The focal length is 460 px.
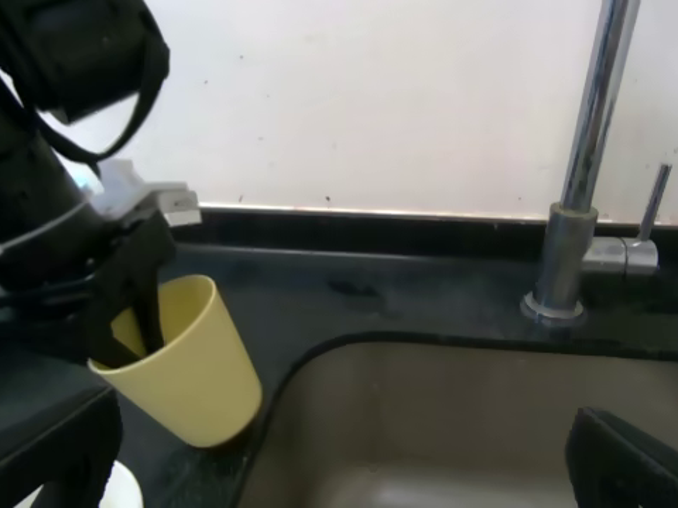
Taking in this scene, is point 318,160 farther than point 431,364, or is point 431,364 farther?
point 318,160

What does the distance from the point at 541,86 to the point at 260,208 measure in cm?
30.9

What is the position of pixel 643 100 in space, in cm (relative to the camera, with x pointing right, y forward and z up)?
(28.7, 43.0, 14.4)

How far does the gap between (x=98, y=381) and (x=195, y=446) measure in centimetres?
11.1

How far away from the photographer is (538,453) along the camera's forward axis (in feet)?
1.352

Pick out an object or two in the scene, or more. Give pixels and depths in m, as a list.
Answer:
- yellow cup [184,359]: 0.239 m

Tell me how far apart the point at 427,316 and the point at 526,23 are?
10.86 inches

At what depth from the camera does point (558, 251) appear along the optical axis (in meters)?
0.379

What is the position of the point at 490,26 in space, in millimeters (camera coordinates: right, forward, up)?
(137, 414, 205)

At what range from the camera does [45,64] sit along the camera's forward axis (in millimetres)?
178

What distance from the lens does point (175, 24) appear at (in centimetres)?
45.1

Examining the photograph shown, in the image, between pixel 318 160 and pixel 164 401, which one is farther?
pixel 318 160

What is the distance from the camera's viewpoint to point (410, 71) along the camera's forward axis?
0.440 meters

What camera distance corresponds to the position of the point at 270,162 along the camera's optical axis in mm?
500

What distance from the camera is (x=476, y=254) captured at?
49.3cm

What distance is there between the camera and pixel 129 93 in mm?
209

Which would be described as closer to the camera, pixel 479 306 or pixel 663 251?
pixel 479 306

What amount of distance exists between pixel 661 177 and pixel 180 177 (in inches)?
18.22
